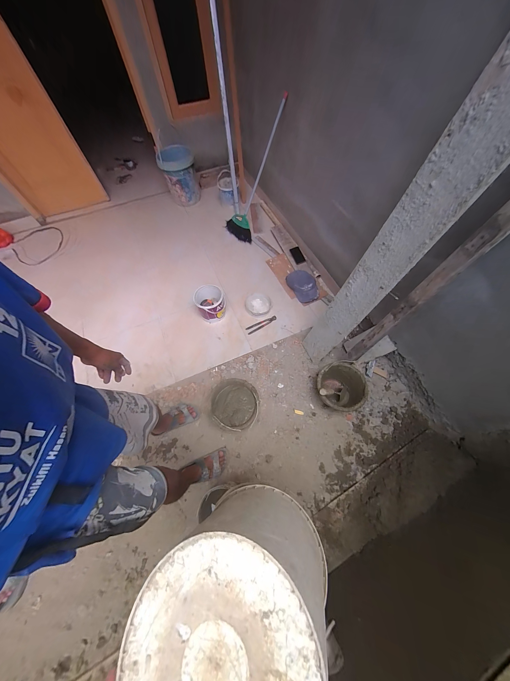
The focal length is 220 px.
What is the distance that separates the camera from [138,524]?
0.51 m

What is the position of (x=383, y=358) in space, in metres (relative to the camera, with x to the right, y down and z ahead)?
(0.731, 0.104, 1.247)

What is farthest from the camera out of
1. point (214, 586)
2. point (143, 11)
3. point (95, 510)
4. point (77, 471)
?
point (143, 11)

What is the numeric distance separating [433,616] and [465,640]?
0.221 feet

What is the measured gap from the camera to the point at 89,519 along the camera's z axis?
16.43 inches

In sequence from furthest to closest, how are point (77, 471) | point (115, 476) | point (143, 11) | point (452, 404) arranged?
point (143, 11)
point (452, 404)
point (115, 476)
point (77, 471)

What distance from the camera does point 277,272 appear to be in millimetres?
1572

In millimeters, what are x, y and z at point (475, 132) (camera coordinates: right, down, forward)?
(479, -450, 476)

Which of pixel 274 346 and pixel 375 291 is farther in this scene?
pixel 274 346

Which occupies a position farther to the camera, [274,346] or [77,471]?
[274,346]

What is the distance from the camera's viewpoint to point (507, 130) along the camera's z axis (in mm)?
430

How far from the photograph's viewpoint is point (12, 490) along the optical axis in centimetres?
21.7

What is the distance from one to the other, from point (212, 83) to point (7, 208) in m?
1.71

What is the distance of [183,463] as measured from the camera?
3.412ft

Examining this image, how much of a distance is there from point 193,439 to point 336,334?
2.902ft

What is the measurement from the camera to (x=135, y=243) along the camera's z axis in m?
2.01

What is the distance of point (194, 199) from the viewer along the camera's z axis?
1950 mm

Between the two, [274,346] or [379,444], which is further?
[274,346]

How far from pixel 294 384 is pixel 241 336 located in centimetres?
43.2

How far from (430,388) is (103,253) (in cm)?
250.0

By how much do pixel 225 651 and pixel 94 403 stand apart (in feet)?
1.53

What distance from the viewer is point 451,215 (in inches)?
21.24

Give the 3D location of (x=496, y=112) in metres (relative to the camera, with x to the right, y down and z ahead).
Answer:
(0.481, -0.455, 0.437)
